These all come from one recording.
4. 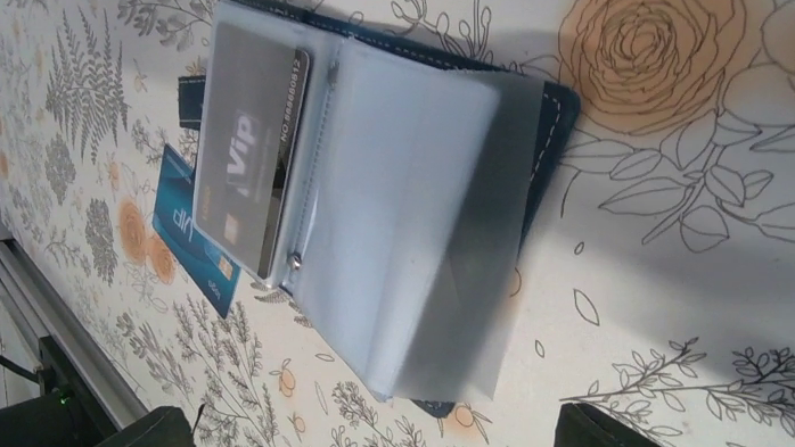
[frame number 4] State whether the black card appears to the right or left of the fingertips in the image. left
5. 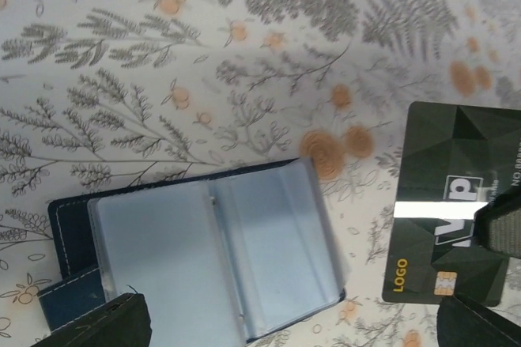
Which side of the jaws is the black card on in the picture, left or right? right
